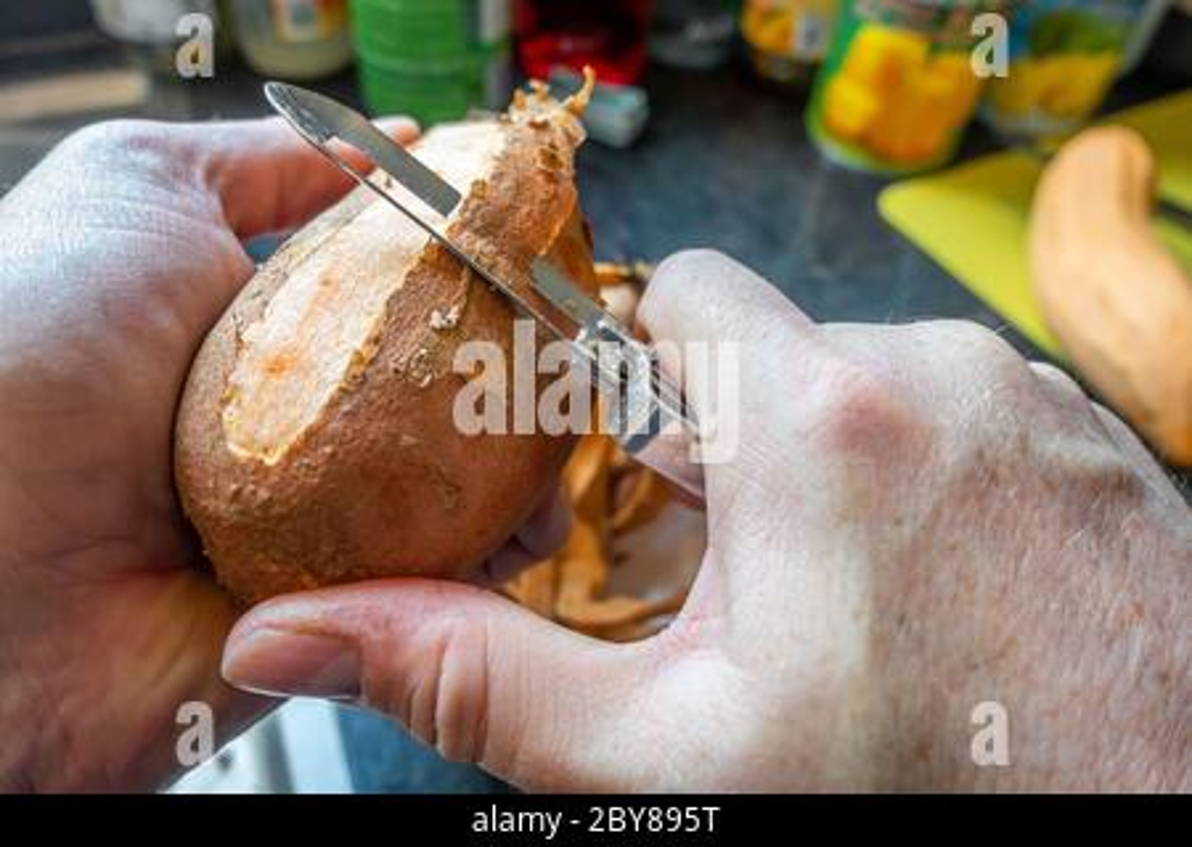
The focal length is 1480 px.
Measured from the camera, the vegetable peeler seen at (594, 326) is 11.5 inches away.
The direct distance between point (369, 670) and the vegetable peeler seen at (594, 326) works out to 3.1 inches.
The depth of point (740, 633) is 10.1 inches.
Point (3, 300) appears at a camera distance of 11.6 inches.
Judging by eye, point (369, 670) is 10.9 inches from the camera.
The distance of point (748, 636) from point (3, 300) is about 6.4 inches.
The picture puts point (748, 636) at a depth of 10.1 inches.
